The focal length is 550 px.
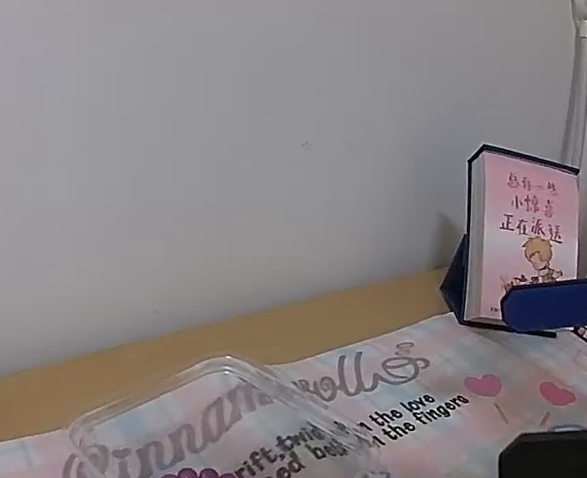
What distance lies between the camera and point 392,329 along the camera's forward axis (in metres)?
0.456

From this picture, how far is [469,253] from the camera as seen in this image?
476 millimetres

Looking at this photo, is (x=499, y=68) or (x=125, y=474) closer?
(x=125, y=474)

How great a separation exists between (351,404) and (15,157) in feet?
0.888

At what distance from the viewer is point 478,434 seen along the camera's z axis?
329mm

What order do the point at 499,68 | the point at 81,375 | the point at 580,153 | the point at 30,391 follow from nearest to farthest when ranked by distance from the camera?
the point at 30,391, the point at 81,375, the point at 499,68, the point at 580,153

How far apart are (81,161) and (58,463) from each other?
196 millimetres

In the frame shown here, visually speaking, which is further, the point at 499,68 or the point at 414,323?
the point at 499,68

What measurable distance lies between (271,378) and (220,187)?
158mm

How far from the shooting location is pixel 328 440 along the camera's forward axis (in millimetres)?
292

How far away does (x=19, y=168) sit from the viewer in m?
0.317

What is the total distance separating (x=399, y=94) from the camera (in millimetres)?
514

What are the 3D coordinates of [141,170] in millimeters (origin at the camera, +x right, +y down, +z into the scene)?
(-106, -51, 375)

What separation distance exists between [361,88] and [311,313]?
8.18 inches

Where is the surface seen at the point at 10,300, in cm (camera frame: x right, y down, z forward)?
(-19.3, 3.6, 33.5)

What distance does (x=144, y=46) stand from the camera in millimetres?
349

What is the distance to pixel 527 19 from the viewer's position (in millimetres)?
620

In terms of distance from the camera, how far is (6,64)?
29.4cm

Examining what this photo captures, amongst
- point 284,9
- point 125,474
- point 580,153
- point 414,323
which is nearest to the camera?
point 125,474

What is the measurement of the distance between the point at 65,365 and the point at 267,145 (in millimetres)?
230

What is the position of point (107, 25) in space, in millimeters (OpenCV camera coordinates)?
(-115, -147, 328)

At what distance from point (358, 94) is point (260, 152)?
11.5 cm

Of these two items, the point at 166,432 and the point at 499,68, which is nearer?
the point at 166,432
